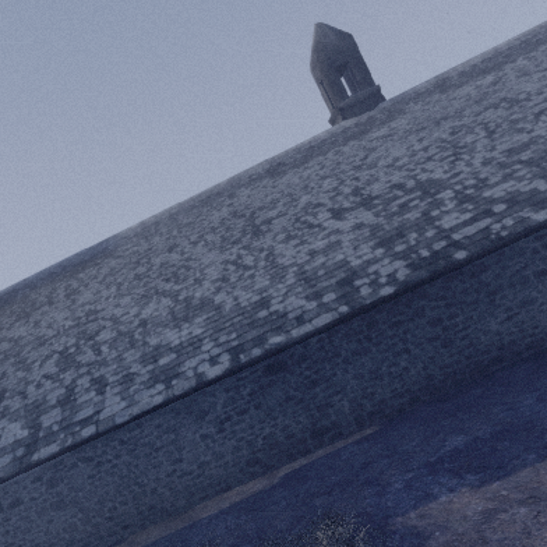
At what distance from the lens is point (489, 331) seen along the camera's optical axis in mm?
11787

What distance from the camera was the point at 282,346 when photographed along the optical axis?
11.3 metres

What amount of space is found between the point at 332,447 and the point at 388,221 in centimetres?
661

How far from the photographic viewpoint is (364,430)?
1132 cm

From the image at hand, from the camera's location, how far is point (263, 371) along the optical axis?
1136 cm

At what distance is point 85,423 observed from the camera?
1111 centimetres

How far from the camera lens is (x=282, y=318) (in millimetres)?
11937

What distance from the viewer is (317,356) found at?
11.5m

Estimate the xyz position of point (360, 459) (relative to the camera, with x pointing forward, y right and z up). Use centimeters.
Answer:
(971, 190, -415)

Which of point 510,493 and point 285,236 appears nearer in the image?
point 510,493

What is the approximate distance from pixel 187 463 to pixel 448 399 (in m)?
6.73

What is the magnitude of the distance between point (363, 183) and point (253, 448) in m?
9.26

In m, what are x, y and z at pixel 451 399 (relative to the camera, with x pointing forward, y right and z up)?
(10.98, 4.24, -3.10)

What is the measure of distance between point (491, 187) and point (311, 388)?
7.53 meters

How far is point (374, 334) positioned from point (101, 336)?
8.22 meters

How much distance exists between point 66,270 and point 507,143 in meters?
15.8

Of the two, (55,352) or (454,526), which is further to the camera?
(55,352)

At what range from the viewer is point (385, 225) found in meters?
13.5

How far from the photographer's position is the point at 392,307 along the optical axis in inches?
460

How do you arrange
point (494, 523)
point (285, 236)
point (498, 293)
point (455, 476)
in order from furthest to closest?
point (285, 236), point (498, 293), point (455, 476), point (494, 523)

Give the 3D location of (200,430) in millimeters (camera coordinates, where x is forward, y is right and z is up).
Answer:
(11134, -1929, -4126)

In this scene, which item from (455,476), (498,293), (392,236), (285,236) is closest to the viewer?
(455,476)

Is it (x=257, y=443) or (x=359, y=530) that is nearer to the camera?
(x=359, y=530)
